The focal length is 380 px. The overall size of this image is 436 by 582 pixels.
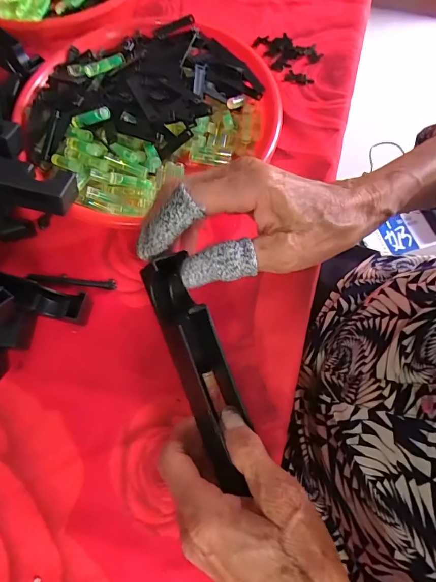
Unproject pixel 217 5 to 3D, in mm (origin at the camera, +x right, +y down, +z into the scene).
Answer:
(0, -333, 447)

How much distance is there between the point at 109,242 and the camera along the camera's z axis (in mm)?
356

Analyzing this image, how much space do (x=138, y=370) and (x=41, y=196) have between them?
0.520 ft

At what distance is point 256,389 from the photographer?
0.30m

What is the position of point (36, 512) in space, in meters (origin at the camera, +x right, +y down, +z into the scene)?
(-0.134, 0.164, 0.284)

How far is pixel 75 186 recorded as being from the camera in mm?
324

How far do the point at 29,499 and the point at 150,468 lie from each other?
94 millimetres

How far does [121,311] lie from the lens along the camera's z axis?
0.33m

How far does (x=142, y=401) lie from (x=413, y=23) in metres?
1.45

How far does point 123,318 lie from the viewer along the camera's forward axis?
1.078 ft

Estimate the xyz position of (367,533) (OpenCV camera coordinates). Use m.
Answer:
(0.117, 0.190, 0.299)

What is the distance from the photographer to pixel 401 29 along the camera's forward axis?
121.7 cm

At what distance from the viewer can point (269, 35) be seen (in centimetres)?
42.6

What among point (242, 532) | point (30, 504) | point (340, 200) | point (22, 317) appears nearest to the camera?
point (242, 532)

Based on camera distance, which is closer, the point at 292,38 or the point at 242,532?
the point at 242,532

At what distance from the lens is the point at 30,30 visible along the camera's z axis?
0.42 metres

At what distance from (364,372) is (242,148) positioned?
233 millimetres

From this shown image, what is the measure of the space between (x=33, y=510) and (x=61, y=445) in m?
0.05

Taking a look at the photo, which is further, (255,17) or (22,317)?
(255,17)

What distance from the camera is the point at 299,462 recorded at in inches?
13.98

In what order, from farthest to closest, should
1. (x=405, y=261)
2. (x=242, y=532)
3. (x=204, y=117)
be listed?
(x=405, y=261), (x=204, y=117), (x=242, y=532)

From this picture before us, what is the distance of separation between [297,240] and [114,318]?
0.595 ft

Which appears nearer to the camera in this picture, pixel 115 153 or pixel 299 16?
pixel 115 153
